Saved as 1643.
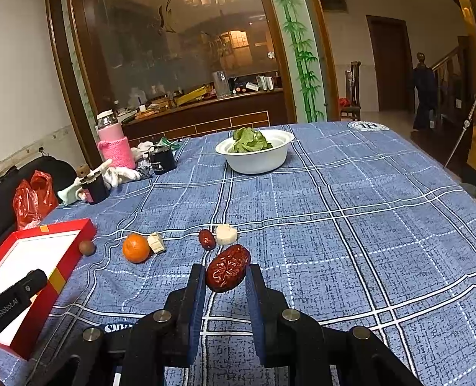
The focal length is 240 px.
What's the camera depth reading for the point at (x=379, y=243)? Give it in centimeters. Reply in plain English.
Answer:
That's 21.6 centimeters.
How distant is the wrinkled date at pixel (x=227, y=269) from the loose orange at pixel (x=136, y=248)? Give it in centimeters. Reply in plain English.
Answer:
Best guess: 17.9 centimeters.
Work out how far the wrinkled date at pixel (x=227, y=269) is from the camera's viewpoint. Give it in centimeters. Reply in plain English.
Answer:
The wrinkled date at pixel (x=227, y=269) sits about 11.6 centimeters away.
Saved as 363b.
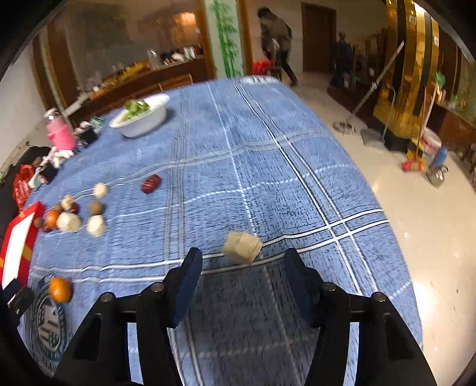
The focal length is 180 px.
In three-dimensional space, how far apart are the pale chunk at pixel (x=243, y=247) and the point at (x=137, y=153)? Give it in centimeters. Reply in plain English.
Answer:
Close to 27.5 centimeters.
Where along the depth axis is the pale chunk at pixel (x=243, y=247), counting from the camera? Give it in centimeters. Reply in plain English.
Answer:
Roughly 13.5 centimeters from the viewpoint.
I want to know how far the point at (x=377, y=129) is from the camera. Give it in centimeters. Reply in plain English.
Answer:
It's 146.5 centimeters away.
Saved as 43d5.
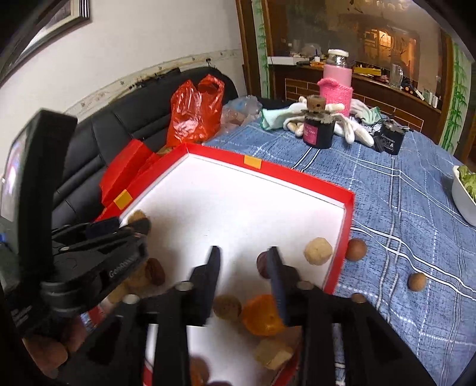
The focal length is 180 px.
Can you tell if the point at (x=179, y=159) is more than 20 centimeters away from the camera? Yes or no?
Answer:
yes
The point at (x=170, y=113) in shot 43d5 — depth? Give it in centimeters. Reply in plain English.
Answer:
Its depth is about 95.9 centimeters.
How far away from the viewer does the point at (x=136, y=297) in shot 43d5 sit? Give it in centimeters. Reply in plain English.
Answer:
Depth: 6.3 centimeters.
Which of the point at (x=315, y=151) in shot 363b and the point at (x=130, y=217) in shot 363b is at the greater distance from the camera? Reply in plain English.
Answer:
The point at (x=315, y=151) in shot 363b, I'd say.
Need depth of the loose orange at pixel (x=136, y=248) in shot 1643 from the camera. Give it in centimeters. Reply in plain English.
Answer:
The depth is 25.2 centimeters.
